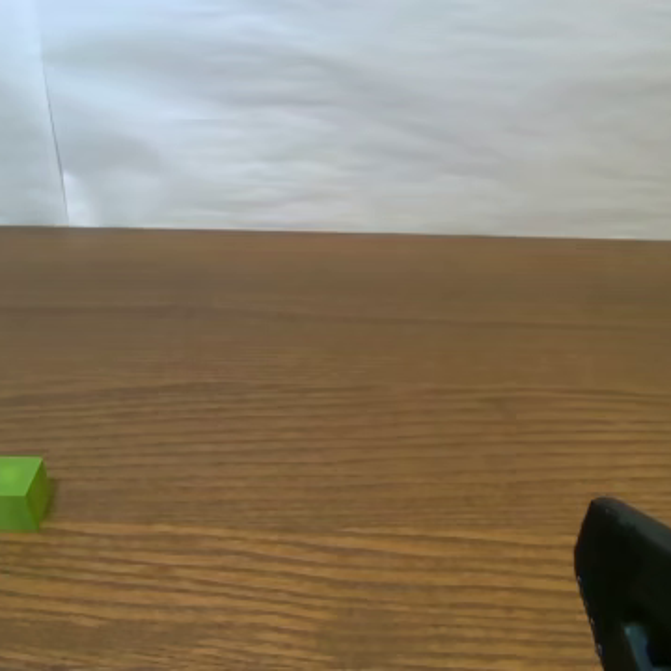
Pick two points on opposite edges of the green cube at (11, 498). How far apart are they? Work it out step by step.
Real size ~ 3.7 cm
Opposite edges: (11, 457), (11, 530)
Size in the image = 530 - 457 = 73 px
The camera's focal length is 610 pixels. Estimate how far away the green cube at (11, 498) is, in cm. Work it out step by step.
Distance from the camera = focal length * real size / size in the image = 610 * 3.7 / 73 = 30.9 cm
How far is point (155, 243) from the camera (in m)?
0.61
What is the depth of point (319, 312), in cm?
50.5
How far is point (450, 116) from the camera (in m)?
0.58
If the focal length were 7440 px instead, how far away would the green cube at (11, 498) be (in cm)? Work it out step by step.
Distance from the camera = focal length * real size / size in the image = 7440 * 3.7 / 73 = 377.1 cm
